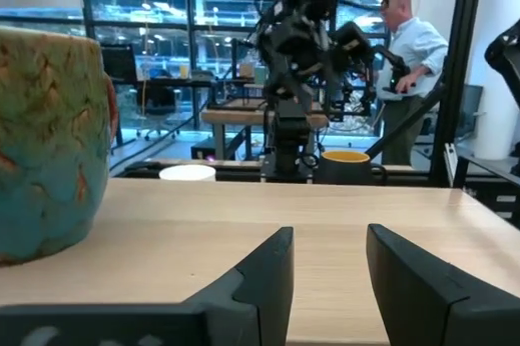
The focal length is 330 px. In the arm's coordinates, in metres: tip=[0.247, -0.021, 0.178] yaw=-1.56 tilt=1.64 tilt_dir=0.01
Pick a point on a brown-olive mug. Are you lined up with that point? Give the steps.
Brown-olive mug: at (35, 141)
Going straight down, the gripper lands: below the image
Gap right in the image ~ -0.134 m
Gap up in the image ~ 0.049 m
Image right, in the arm's axes = (cos(yaw), sin(yaw)) = (cos(-1.56), sin(-1.56)) = (0.011, -1.000)
Image up, in the arm's axes = (-sin(yaw), cos(yaw)) = (1.000, 0.011)
Move = gap right * image right + gap up * image up = -0.134 * (0.011, -1.000) + 0.049 * (1.000, 0.011) = (0.048, 0.135) m
Target = tip + move = (0.247, -0.021) + (0.048, 0.135) = (0.295, 0.114) m
Distance to move = sqrt(0.048**2 + 0.135**2) = 0.143 m
Lined up (within 0.02 m)? 0.143 >= 0.02, so no
